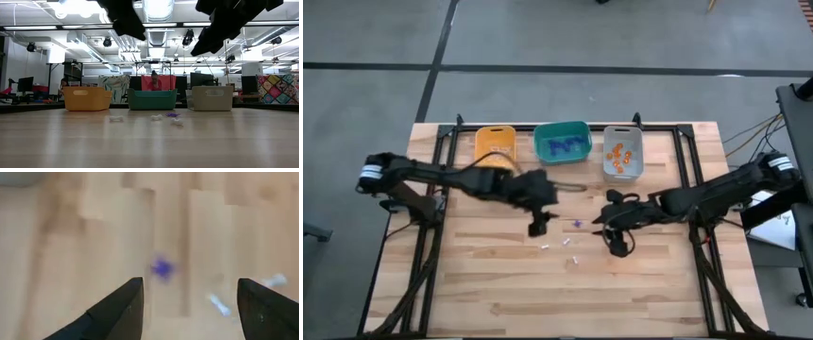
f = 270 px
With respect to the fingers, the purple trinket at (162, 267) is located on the left.
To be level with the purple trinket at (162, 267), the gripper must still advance 177 millimeters.
